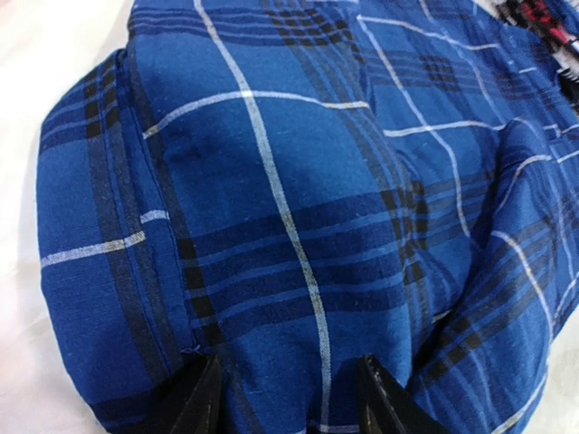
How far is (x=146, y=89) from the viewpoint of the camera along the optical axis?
92 mm

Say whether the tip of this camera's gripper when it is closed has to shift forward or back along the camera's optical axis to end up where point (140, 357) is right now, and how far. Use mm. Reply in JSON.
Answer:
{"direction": "back", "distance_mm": 21}

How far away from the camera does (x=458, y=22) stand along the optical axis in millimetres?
258

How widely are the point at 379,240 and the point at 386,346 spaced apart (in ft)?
0.108

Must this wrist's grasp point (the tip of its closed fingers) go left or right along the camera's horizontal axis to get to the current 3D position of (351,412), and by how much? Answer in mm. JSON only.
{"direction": "right", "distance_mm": 20}

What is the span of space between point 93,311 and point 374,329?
0.082 metres

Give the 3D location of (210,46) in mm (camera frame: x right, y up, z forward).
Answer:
(-29, 63, 103)

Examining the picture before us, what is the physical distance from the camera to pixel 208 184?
0.290 feet

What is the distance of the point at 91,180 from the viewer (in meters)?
0.087

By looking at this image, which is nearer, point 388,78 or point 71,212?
point 71,212

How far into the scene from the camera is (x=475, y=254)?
14.3 cm

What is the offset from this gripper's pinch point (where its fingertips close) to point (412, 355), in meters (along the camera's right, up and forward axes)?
(0.049, -0.004, 0.014)

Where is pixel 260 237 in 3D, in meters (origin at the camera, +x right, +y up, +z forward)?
(-0.008, -0.007, 0.089)

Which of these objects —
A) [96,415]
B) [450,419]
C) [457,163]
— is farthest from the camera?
[457,163]

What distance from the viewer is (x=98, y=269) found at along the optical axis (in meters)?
0.077

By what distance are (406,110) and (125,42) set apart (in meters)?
0.162

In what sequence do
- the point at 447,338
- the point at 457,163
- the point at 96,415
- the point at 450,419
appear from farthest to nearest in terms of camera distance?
1. the point at 457,163
2. the point at 447,338
3. the point at 450,419
4. the point at 96,415

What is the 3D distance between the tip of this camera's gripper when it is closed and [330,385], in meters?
0.016

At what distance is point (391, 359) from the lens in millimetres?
83

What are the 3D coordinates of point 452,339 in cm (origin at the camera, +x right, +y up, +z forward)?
(6.8, -5.3, 10.7)

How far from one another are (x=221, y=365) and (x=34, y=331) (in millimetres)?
68

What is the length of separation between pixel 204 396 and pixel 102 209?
0.063 meters

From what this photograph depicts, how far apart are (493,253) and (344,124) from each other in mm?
98

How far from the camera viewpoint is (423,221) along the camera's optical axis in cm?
14.0

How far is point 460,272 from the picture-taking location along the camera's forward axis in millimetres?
134

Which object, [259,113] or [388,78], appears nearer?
[259,113]
